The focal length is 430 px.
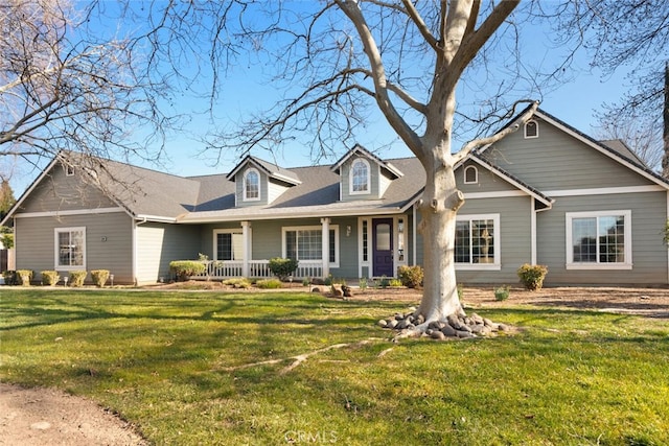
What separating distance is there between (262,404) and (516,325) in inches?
190

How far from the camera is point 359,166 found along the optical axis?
693 inches

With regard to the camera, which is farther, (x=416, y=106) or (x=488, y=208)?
(x=488, y=208)

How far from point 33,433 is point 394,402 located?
2953 mm

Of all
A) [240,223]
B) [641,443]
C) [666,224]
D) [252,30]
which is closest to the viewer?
[641,443]

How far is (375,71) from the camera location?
745 centimetres

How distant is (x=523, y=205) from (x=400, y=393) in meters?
11.5

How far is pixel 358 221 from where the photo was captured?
1742 centimetres

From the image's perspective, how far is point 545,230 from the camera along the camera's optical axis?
14234mm

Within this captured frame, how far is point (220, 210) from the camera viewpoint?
1947 centimetres

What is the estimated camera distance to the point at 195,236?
20328 millimetres

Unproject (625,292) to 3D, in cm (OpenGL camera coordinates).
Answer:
(794, -191, -1174)

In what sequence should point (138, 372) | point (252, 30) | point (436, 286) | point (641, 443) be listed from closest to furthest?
point (641, 443) → point (138, 372) → point (436, 286) → point (252, 30)

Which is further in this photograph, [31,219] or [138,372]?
[31,219]

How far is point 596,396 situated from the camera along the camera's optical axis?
3785 millimetres

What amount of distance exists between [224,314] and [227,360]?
3469 mm

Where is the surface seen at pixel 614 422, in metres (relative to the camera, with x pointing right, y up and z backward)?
(2.14, -1.53, -3.29)

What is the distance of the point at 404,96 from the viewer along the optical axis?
7574 mm

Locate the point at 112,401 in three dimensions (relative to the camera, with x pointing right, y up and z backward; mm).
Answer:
(-2067, -1663, -4004)

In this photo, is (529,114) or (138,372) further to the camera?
(529,114)

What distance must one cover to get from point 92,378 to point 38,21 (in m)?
6.73

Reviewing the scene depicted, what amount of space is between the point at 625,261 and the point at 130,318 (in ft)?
46.0

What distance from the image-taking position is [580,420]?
3.33 meters
